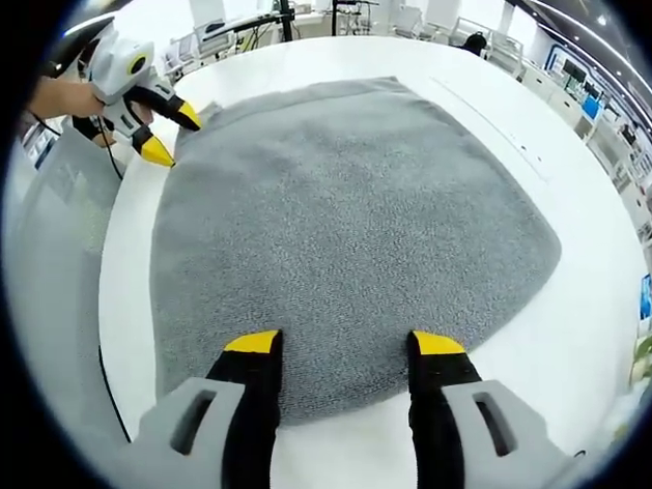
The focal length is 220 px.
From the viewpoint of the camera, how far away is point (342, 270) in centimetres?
14.0

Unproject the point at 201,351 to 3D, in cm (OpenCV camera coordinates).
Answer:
(-8.6, 7.3, 11.8)

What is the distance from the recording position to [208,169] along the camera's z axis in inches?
7.65

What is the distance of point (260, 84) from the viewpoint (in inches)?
11.48

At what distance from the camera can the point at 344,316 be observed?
0.418 ft

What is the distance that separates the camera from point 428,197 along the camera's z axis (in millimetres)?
161

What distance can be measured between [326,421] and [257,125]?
0.934 ft

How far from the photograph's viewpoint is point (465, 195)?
0.163 m

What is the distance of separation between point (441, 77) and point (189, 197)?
0.488 m

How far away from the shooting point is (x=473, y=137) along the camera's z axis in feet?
0.661

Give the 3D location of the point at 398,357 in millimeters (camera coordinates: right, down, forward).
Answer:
(42, 68, 113)

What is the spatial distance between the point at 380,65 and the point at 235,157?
0.353 metres

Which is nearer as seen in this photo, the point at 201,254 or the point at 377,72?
the point at 201,254

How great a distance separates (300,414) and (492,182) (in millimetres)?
259

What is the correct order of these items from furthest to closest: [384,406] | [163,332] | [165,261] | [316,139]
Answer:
[316,139], [165,261], [163,332], [384,406]

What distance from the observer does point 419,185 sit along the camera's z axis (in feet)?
0.545

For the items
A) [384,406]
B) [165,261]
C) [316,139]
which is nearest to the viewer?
[384,406]

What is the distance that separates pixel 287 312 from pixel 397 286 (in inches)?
2.81

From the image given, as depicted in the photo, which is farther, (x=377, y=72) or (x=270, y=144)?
(x=377, y=72)

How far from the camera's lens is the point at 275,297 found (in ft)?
0.443

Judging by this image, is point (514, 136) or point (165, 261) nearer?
point (165, 261)

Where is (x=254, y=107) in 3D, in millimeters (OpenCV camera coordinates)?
(-102, -187, 246)

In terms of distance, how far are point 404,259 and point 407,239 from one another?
1.5 centimetres
